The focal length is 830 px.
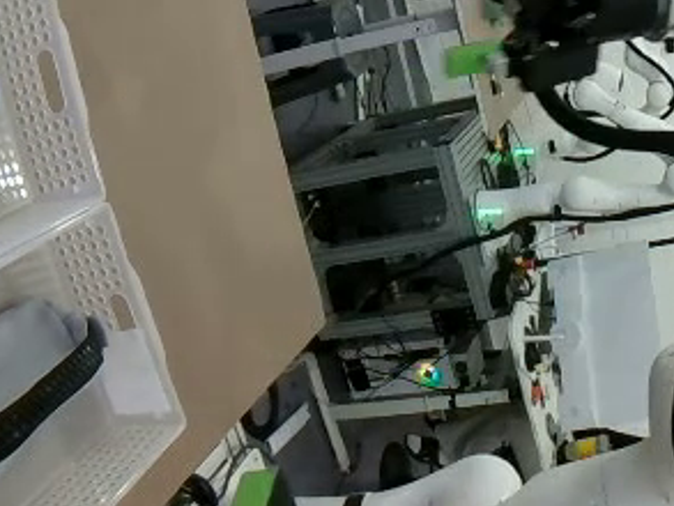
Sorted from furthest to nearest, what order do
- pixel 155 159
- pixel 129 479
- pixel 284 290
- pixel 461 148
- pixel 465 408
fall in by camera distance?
pixel 465 408, pixel 461 148, pixel 284 290, pixel 155 159, pixel 129 479

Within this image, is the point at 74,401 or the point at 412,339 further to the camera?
the point at 412,339

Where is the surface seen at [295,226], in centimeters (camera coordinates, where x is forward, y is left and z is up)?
(111.9, 5.6, 3.5)

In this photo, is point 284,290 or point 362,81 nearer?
point 284,290

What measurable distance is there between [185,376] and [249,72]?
0.410 m

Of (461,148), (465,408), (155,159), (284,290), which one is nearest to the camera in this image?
(155,159)

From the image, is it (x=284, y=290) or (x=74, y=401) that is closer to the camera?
(x=74, y=401)

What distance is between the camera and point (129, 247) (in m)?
0.809

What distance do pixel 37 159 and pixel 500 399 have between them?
2268 mm

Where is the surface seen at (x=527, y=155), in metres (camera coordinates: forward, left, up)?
(2.743, -0.639, 0.330)

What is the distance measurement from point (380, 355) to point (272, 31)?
1086mm

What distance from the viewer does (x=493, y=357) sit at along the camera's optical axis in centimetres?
281.0

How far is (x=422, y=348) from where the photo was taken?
2.635 metres

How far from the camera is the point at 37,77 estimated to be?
656 millimetres

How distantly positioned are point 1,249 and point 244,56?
21.26 inches

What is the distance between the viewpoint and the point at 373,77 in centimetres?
338.0

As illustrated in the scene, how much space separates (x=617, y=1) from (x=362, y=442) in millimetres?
2470

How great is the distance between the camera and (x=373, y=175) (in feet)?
7.858

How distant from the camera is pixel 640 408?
220.4 centimetres

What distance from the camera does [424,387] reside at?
8.707 ft

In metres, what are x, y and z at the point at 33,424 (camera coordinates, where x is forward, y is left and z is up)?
(0.556, 0.216, -0.119)

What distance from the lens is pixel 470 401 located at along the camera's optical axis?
2.683 m

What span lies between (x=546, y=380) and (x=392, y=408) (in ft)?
1.751
